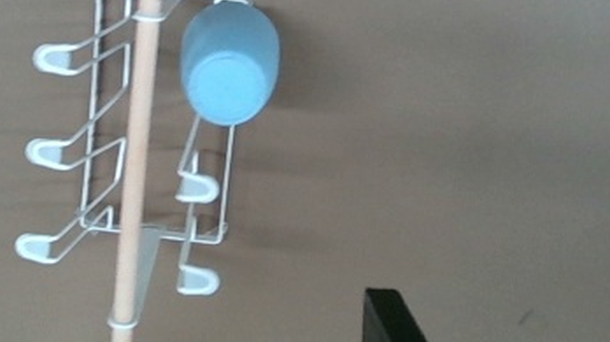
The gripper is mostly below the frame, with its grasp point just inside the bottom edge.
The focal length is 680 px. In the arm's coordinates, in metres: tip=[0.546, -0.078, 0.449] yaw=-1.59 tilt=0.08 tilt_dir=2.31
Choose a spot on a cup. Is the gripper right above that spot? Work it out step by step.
Cup: pixel (230, 64)
Going straight down, the gripper lands at: (215, 103)
Gap right in the image ~ 0.010 m
Gap up in the image ~ 0.026 m
Image right, in the arm's axes = (cos(yaw), sin(yaw)) = (cos(-1.59), sin(-1.59)) = (-0.019, -1.000)
Image up, in the arm's axes = (-sin(yaw), cos(yaw)) = (1.000, -0.019)
Move = gap right * image right + gap up * image up = 0.010 * (-0.019, -1.000) + 0.026 * (1.000, -0.019) = (0.026, -0.010) m
Target = tip + move = (0.546, -0.078) + (0.026, -0.010) = (0.572, -0.088) m
Length of the move = sqrt(0.026**2 + (-0.010)**2) = 0.028 m
Lined up (within 0.02 m)? 0.028 >= 0.02, so no
